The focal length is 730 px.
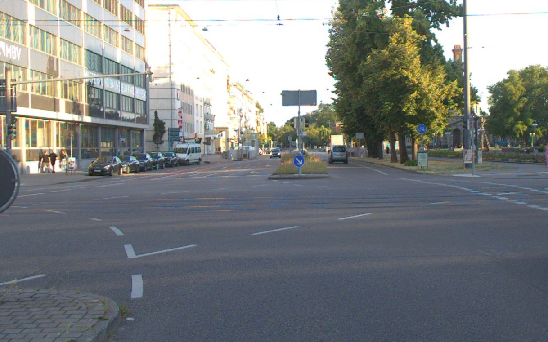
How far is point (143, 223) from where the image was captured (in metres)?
15.3

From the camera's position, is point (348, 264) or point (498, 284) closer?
point (498, 284)

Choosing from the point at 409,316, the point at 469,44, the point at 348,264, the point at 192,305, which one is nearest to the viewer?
the point at 409,316

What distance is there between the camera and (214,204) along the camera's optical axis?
1998 cm

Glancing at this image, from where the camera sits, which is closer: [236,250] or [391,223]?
[236,250]

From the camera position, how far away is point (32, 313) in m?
6.81

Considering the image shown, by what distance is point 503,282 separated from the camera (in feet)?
28.0

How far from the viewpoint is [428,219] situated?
1517 cm

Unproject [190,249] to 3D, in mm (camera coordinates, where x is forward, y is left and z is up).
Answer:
(11378, 1276, -1152)

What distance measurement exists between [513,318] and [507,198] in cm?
1337

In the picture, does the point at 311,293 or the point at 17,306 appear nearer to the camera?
the point at 17,306

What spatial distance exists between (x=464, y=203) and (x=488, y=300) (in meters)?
11.0

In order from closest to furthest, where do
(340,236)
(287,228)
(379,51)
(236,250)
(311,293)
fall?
(311,293), (236,250), (340,236), (287,228), (379,51)

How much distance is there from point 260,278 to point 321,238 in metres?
3.67

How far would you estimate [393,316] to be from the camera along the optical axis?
22.7ft

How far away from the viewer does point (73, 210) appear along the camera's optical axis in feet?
64.3

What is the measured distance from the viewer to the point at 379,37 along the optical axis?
62712mm

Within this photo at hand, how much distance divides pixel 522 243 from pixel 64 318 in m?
7.64

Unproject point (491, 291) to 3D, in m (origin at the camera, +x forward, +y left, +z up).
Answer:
(7.95, -2.40, -1.28)

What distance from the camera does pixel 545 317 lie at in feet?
21.9

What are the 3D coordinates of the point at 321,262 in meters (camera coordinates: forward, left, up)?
(10.02, -0.66, -1.20)

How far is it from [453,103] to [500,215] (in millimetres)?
42150

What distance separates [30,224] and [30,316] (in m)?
9.60
